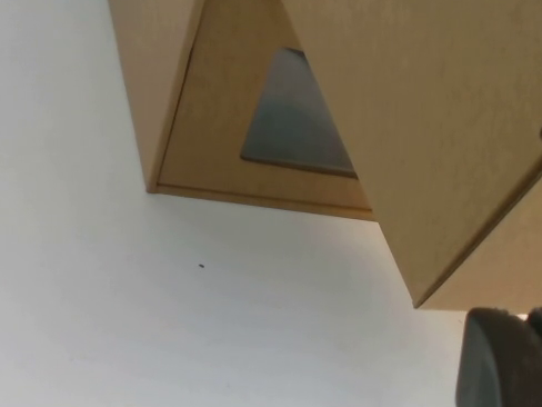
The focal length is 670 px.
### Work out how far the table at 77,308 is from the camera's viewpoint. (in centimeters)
30.3 centimeters

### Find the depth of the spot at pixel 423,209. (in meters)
0.226 meters

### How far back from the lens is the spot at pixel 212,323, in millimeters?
325 millimeters

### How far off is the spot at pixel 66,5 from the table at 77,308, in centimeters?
38.4 centimeters

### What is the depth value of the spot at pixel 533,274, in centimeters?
22.4 centimeters

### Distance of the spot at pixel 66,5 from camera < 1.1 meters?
Yes

